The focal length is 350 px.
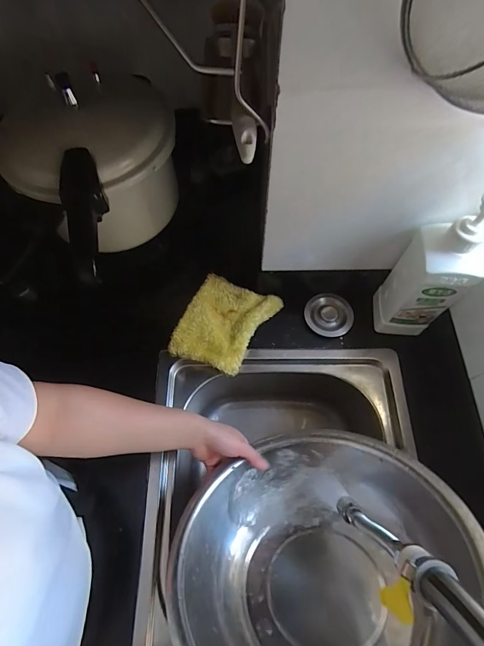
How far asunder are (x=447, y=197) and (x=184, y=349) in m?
0.434

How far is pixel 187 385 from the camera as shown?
609mm

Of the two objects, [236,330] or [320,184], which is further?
[236,330]

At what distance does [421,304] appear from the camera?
1.686ft

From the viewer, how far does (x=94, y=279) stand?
29.91 inches

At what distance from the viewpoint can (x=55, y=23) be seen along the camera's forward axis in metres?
0.548

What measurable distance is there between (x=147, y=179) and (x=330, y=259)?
29.4 cm

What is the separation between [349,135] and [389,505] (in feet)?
1.516

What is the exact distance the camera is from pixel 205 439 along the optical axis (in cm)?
48.5

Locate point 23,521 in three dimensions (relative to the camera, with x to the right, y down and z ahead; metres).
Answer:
(-0.177, 0.160, 0.273)

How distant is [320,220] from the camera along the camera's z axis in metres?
0.477

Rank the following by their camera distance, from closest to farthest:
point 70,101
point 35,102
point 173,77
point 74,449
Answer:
point 74,449 → point 70,101 → point 173,77 → point 35,102

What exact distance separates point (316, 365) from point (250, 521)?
0.266 m

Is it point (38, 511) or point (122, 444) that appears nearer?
point (38, 511)

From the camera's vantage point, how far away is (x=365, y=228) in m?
0.487

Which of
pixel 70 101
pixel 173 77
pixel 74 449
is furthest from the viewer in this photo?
pixel 173 77

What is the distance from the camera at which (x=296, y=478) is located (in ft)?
1.753

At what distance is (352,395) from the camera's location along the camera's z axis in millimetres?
705

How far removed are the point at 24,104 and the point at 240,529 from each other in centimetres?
88.2

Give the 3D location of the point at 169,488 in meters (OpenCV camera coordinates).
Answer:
(-0.118, 0.266, 0.556)

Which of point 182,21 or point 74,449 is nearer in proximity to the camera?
point 74,449

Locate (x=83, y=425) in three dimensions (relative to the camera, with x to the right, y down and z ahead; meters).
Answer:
(-0.189, 0.122, 0.406)

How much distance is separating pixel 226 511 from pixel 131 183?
47.6 cm
